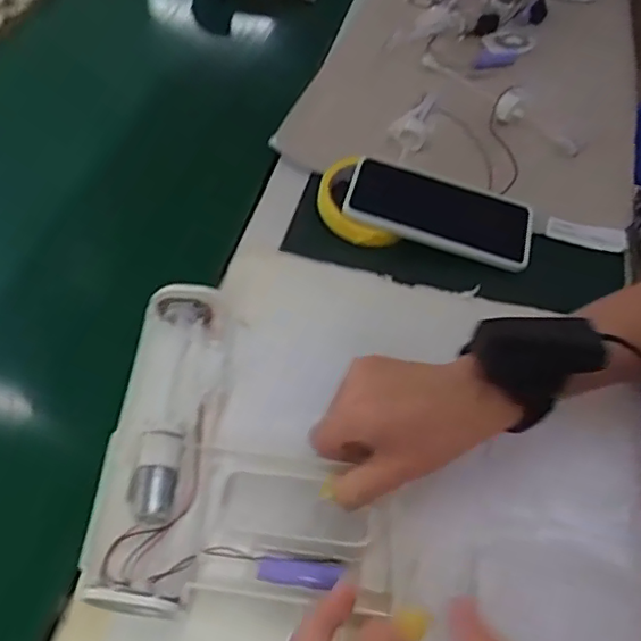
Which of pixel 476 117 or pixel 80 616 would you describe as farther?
pixel 476 117

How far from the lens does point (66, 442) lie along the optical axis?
72.8 cm

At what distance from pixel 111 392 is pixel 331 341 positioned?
0.305 m

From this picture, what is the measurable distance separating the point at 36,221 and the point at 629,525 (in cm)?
60.7

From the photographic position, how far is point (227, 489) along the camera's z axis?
404 millimetres

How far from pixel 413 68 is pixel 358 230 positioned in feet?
1.101

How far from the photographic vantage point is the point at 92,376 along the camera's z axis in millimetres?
737

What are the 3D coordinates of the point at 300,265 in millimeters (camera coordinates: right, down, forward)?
(-17, -48, 567)

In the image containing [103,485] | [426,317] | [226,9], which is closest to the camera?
[103,485]

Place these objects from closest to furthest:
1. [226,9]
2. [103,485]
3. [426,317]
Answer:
[103,485], [426,317], [226,9]

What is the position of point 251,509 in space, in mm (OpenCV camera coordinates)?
(-42, 115, 394)

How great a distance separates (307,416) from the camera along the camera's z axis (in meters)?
0.503

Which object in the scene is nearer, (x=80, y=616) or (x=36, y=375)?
(x=80, y=616)

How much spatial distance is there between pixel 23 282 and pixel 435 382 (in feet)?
1.623

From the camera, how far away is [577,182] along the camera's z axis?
2.335ft

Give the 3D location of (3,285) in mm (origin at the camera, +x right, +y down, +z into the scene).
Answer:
(-333, -36, 684)

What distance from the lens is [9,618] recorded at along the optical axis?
0.654m

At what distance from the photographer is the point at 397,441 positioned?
377mm

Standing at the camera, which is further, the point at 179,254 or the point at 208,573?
the point at 179,254

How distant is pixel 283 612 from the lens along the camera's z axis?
363mm

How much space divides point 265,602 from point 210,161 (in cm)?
50.8

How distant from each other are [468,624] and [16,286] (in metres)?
0.591

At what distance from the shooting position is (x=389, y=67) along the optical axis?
804 millimetres
